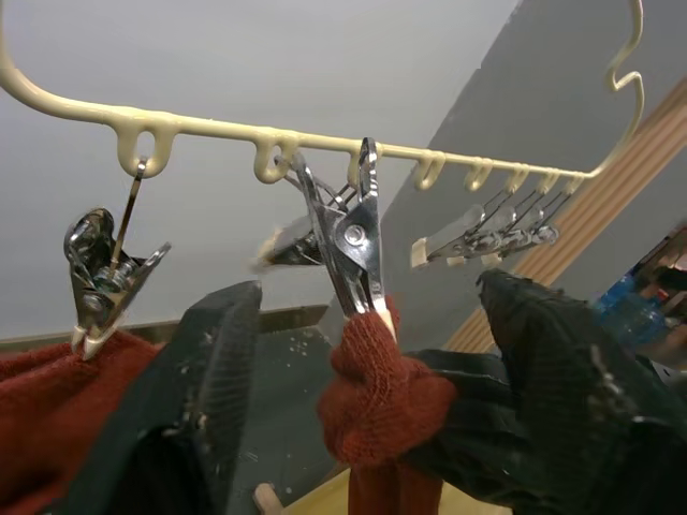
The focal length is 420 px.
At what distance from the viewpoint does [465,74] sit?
992 mm

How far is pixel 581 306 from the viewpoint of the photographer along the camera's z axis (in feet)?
0.26

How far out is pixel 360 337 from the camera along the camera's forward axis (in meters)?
0.09

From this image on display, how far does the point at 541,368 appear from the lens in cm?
7.7

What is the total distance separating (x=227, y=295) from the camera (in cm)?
9.3

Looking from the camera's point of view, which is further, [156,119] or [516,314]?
[156,119]

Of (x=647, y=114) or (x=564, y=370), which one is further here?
(x=647, y=114)

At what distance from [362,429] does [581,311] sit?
49 mm

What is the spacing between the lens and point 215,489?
64mm

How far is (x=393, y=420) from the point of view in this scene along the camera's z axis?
0.09 meters

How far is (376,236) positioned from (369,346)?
0.112 feet

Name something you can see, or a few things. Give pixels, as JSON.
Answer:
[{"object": "clip", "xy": [353, 241]}]

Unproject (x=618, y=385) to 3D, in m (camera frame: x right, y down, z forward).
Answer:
(0.042, 0.020, 0.063)

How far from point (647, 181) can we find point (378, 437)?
50.1cm

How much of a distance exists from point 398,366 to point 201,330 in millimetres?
41

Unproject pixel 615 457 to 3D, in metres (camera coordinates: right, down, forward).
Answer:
(0.041, 0.031, 0.061)

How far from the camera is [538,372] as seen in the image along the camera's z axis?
0.08 meters

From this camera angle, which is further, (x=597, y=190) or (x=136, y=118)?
(x=597, y=190)
